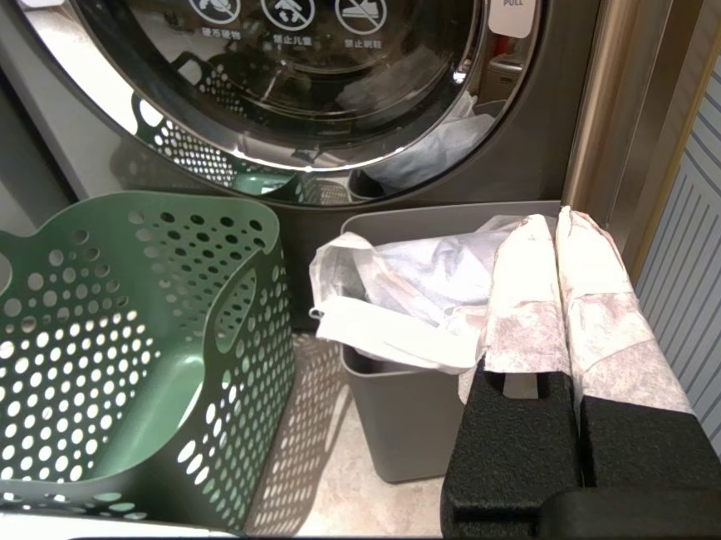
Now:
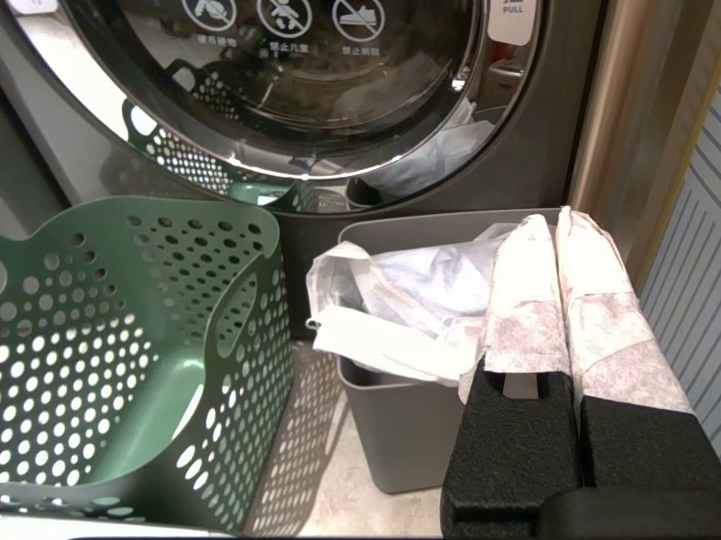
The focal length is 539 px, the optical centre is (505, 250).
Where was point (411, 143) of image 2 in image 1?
[413, 136]
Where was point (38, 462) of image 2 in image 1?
[41, 457]
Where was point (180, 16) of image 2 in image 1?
[185, 10]
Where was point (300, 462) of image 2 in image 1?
[301, 458]
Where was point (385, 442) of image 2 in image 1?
[387, 431]
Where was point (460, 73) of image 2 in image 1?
[461, 66]
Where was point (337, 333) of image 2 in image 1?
[340, 322]
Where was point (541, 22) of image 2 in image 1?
[541, 15]
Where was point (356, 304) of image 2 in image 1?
[359, 293]
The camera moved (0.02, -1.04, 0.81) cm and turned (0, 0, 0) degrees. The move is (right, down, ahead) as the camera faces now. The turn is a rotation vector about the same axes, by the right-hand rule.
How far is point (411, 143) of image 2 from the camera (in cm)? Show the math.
Same point in image 1: (413, 136)
Lens distortion: small
With the camera's turn undone = (413, 136) rotated by (0, 0, 0) degrees = (413, 136)
Shift in y = 136 - 143 = -7 px, too small to triangulate
Depth by eye ≈ 66.7 cm
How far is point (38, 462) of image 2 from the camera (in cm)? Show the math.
Same point in image 1: (41, 457)
Lens distortion: small
With the camera's turn undone = (41, 457) rotated by (0, 0, 0) degrees = (41, 457)
Shift in y = 457 - 462 = -5 px, too small to triangulate
Depth by eye ≈ 64.4 cm
